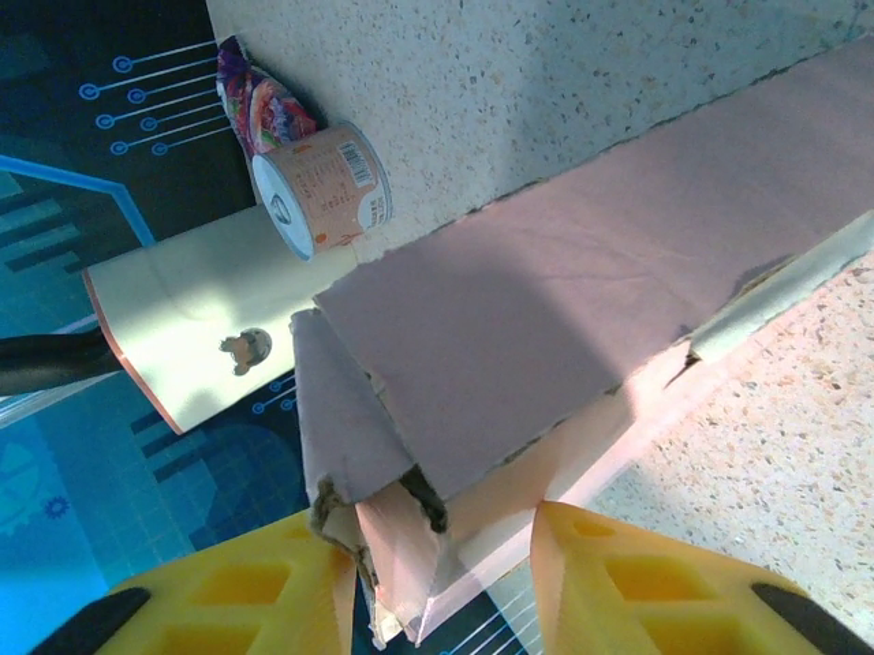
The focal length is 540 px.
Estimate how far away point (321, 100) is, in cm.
37.1
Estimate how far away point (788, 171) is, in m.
0.085
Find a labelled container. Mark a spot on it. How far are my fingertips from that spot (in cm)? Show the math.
Where the fingertips would meet: at (447, 531), depth ≈ 9.3 cm
Labelled container: at (322, 184), depth ≈ 32.5 cm
Ahead = object depth - fingertip depth = 32.5 - 9.3 = 23.2 cm
Right of the fingertips ≈ -7.2 cm
Down from the fingertips ≈ -12.5 cm
Straight-line distance = √(ahead² + right² + down²) = √(23.2² + (-7.2)² + (-12.5)²) = 27.3 cm
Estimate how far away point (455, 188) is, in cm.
27.9
